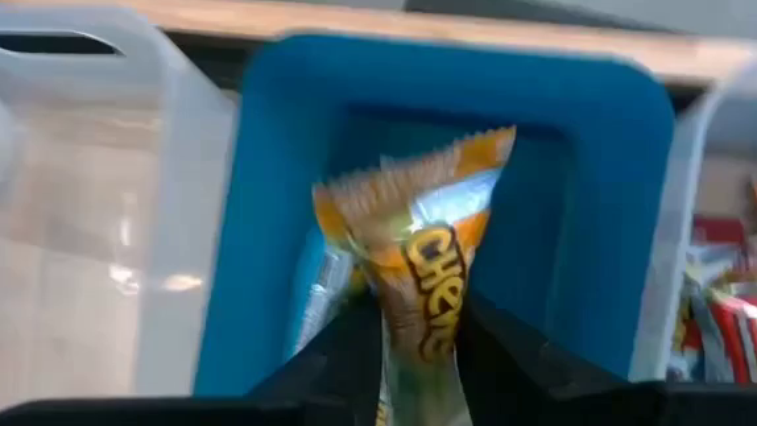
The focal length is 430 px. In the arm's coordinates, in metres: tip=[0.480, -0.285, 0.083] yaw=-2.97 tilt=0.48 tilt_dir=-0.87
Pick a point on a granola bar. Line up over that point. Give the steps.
Granola bar: at (417, 261)
Going straight down, the gripper lands at: (417, 302)
Gap right in the picture ≈ 0.004 m
Gap up in the picture ≈ 0.011 m
Picture right, in the arm's axes = (cos(yaw), sin(yaw)) = (cos(-2.97), sin(-2.97)) = (-0.985, -0.171)
Picture up, in the arm's axes = (-sin(yaw), cos(yaw)) = (0.171, -0.985)
Move = gap right * picture right + gap up * picture up = 0.004 * (-0.985, -0.171) + 0.011 * (0.171, -0.985) = (-0.002, -0.012) m
New position = tip + move = (0.480, -0.285) + (-0.002, -0.012) = (0.478, -0.297) m
Distance to move = sqrt((-0.002)^2 + (-0.012)^2) = 0.012 m
Lined up before the move (within 0.02 m)? 0.012 < 0.02, so yes
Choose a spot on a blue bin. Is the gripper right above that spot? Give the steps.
Blue bin: at (607, 256)
Going straight down, the gripper lands at: (417, 302)
Gap right in the picture ≈ 0.053 m
Gap up in the picture ≈ 0.012 m
Picture right, in the arm's axes = (cos(yaw), sin(yaw)) = (cos(-2.97), sin(-2.97)) = (-0.985, -0.171)
Picture up, in the arm's axes = (-sin(yaw), cos(yaw)) = (0.171, -0.985)
Move = gap right * picture right + gap up * picture up = 0.053 * (-0.985, -0.171) + 0.012 * (0.171, -0.985) = (-0.050, -0.021) m
New position = tip + move = (0.480, -0.285) + (-0.050, -0.021) = (0.430, -0.306) m
Distance to move = sqrt((-0.050)^2 + (-0.021)^2) = 0.054 m
Lined up (within 0.02 m)? 0.054 >= 0.02, so no
